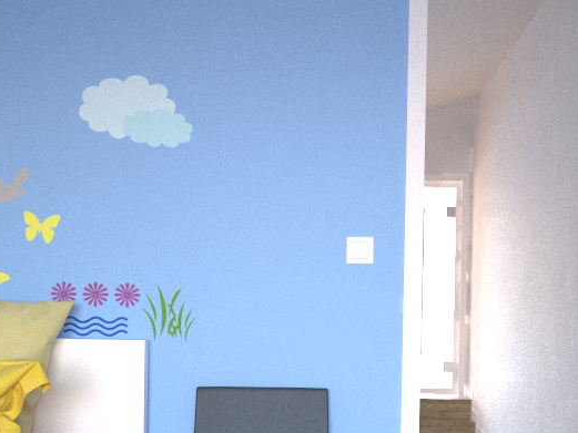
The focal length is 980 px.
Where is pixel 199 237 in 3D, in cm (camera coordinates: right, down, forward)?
(-27, 7, 299)

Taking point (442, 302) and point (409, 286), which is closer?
point (409, 286)

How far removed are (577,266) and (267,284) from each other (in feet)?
8.92

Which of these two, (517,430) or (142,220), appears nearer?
(142,220)

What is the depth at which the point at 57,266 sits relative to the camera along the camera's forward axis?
300 cm

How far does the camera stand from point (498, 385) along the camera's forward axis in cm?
754

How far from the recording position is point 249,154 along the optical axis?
9.85ft

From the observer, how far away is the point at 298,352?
2.95 m

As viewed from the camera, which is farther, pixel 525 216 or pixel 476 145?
pixel 476 145

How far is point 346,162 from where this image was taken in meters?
2.98

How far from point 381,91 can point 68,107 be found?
94 centimetres

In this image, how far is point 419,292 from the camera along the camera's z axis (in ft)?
9.61

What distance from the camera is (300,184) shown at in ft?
9.80

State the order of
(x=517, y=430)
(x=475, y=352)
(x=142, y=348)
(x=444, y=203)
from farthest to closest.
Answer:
(x=444, y=203) > (x=475, y=352) > (x=517, y=430) > (x=142, y=348)

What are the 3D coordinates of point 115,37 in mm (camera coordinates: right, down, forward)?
(-519, -536, 3051)

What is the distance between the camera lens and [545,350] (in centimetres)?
588

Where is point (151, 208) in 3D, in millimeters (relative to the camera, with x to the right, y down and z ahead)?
(-415, -21, 3002)

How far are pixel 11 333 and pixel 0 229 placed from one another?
0.43m

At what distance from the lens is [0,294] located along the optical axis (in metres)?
3.01

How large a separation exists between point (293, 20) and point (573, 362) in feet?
9.71

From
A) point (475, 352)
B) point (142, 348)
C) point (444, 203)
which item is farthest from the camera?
point (444, 203)

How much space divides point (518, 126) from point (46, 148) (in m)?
4.71

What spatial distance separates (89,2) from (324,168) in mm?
867
